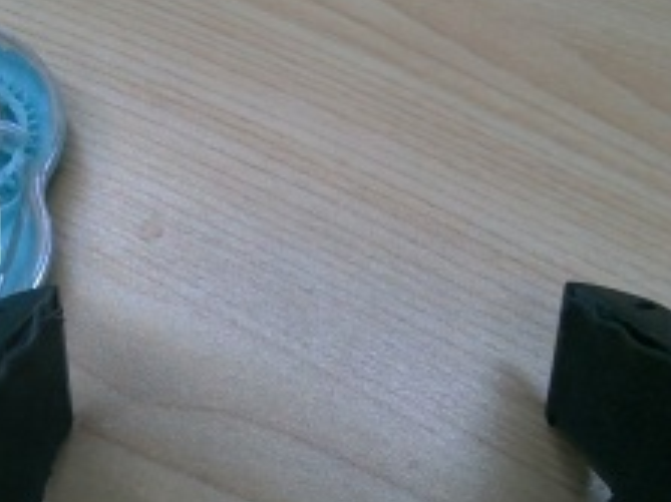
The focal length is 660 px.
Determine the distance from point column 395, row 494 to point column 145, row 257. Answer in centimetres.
5.8 centimetres
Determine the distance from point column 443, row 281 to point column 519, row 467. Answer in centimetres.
3.3 centimetres
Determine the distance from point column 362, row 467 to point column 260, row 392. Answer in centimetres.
2.0 centimetres
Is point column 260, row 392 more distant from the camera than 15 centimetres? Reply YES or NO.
NO
